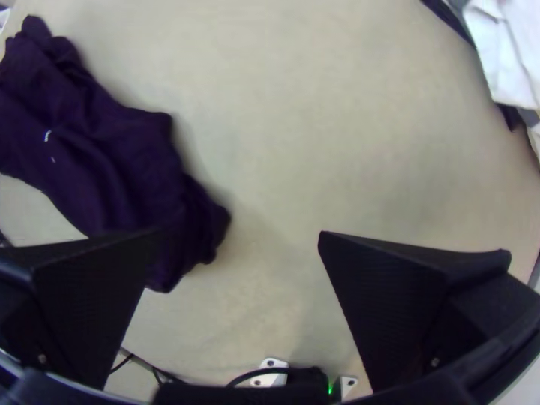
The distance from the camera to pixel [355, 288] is 8.4cm.
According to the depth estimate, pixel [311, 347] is 23.9cm from the camera.
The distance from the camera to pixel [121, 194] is 20.1cm.
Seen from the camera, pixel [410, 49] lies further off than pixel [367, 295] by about 11.5cm.
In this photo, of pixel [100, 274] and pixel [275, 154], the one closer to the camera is pixel [100, 274].
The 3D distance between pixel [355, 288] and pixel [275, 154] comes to 15.8cm.
